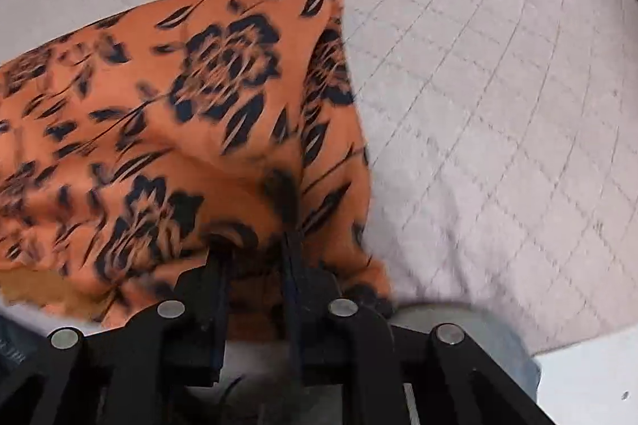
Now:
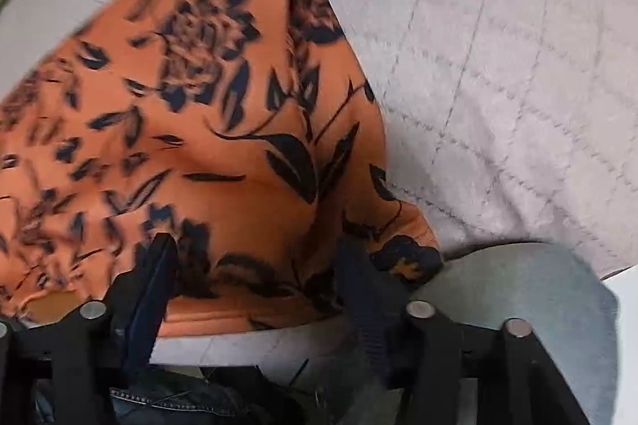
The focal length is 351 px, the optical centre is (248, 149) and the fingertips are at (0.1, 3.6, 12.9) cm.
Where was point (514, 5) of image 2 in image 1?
[505, 109]
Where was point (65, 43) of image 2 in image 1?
[87, 30]
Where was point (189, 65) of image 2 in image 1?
[206, 84]
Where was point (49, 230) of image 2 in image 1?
[33, 207]
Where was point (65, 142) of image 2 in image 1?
[62, 123]
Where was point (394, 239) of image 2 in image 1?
[359, 285]
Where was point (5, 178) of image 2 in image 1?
out of view
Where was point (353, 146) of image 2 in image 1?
[340, 201]
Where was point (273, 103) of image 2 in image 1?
[277, 136]
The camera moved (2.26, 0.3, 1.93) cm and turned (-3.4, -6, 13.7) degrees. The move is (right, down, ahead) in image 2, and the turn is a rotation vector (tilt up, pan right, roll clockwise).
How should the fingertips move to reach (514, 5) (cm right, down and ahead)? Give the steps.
Same point in image 1: (505, 109)
Lens distortion: too large to triangulate
Depth by eye ≈ 13.1 cm
Right of the camera ≈ 13.8 cm
Down from the camera ≈ -7.5 cm
Offset = (right, down, depth) - fingertips = (13.8, -7.5, 13.1) - (0.1, 3.6, 12.9) = (13.7, -11.1, 0.2) cm
Between the fingers? no
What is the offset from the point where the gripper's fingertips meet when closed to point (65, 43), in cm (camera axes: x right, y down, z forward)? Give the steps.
Same point in image 1: (87, 30)
Lens distortion: too large to triangulate
Depth by eye ≈ 24.4 cm
Right of the camera ≈ -14.7 cm
Down from the camera ≈ -8.6 cm
Offset = (right, down, depth) - fingertips = (-14.7, -8.6, 24.4) - (0.1, 3.6, 12.9) = (-14.8, -12.2, 11.5) cm
Between the fingers? no
